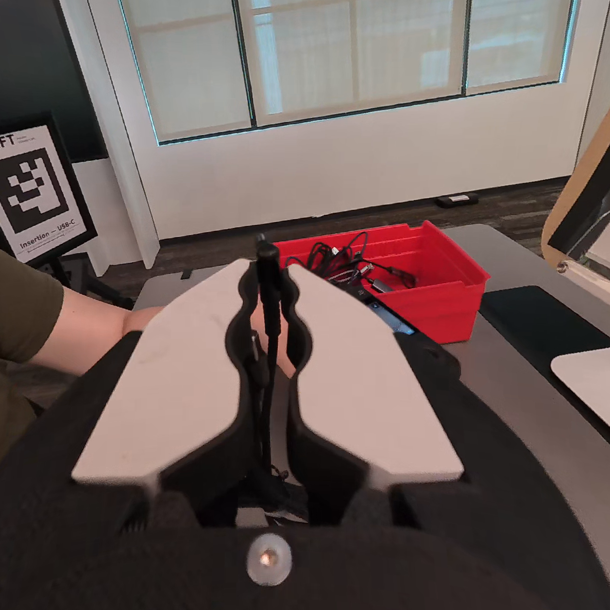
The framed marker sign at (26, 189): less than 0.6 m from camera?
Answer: No
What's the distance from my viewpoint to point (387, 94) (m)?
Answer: The distance from the camera to point (387, 94) is 2.82 m.
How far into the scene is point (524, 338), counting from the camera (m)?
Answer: Point (524, 338) lies at roughly 0.55 m from the camera.
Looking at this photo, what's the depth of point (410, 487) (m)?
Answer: The estimated depth of point (410, 487) from the camera is 0.07 m.
